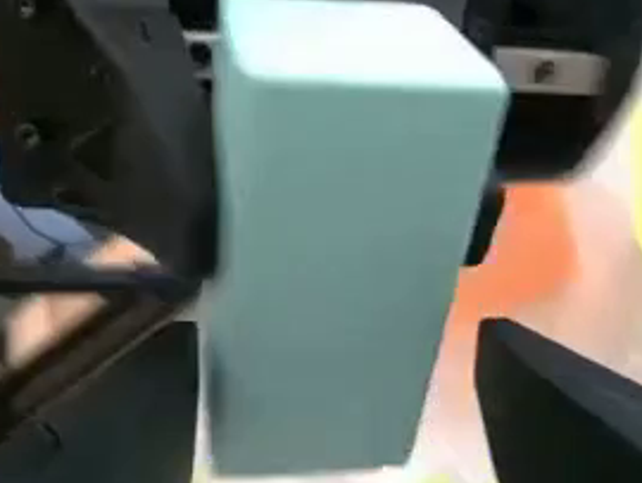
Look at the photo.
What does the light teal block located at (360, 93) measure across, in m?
0.031 m
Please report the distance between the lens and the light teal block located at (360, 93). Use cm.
8.7 cm
